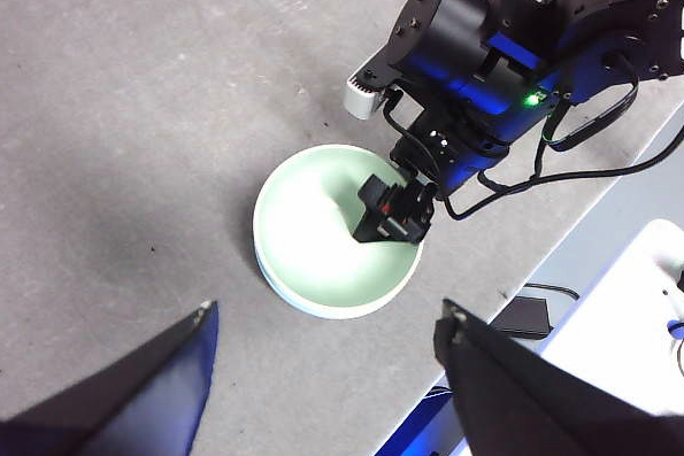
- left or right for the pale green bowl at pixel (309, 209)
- Left
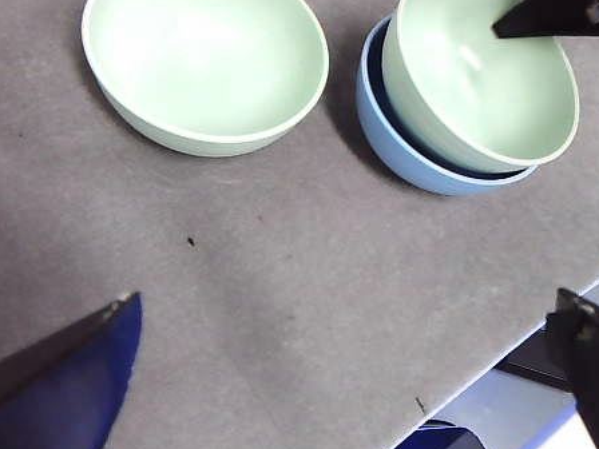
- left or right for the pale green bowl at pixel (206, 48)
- Left
